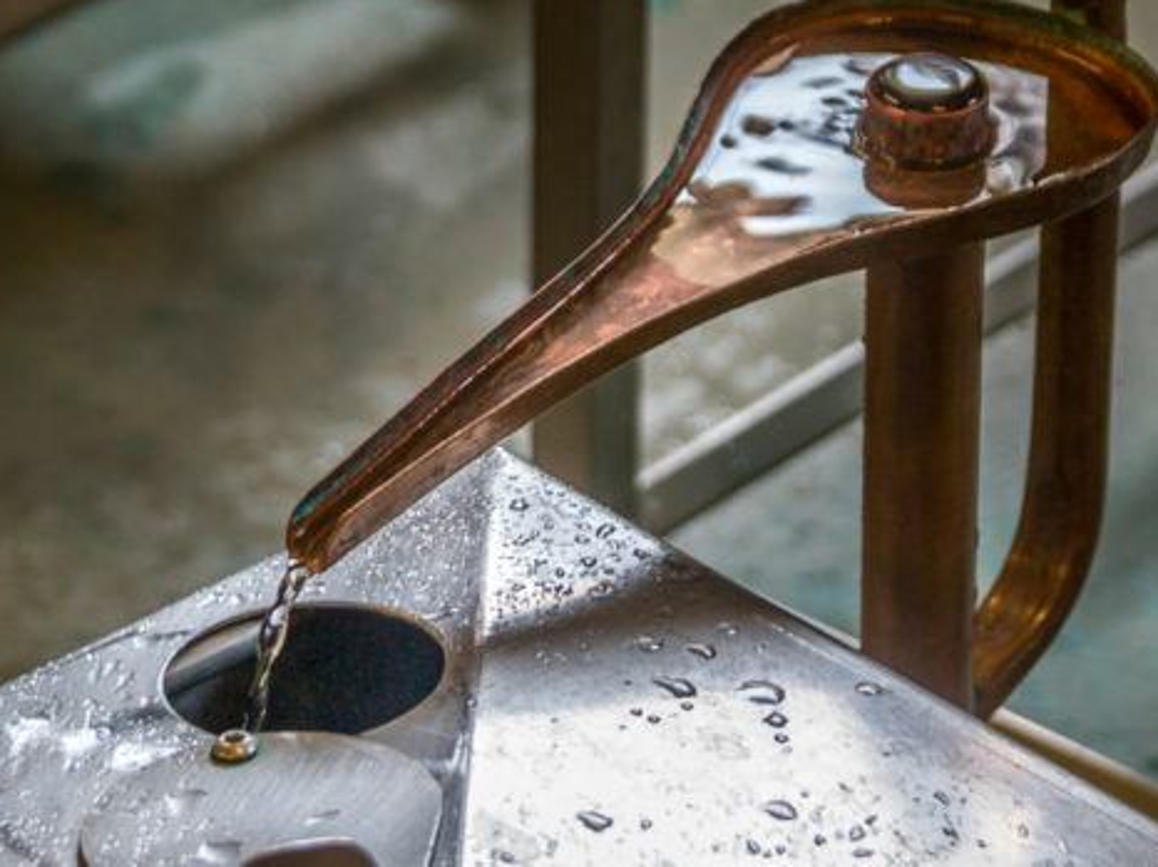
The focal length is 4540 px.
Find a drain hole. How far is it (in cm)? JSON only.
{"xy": [309, 671], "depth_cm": 146.2}
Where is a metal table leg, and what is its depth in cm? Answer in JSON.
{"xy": [587, 33], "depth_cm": 211.9}
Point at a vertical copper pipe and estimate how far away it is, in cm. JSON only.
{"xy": [1064, 341], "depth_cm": 168.1}
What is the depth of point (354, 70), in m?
3.05
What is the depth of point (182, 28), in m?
3.09
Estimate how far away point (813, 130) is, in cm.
153.1
